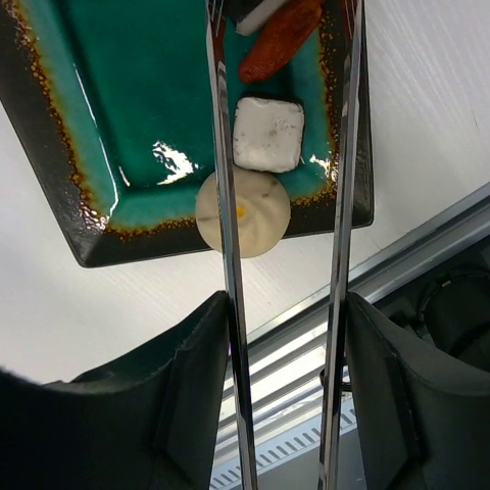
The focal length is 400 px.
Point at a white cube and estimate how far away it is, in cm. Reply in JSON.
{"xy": [267, 133], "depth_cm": 22.7}
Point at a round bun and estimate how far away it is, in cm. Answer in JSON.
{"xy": [262, 199], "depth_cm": 23.5}
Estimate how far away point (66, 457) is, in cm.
4.9
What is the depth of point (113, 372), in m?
0.08
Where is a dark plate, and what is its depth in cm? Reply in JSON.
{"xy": [101, 84], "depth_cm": 23.5}
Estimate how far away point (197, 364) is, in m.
0.10
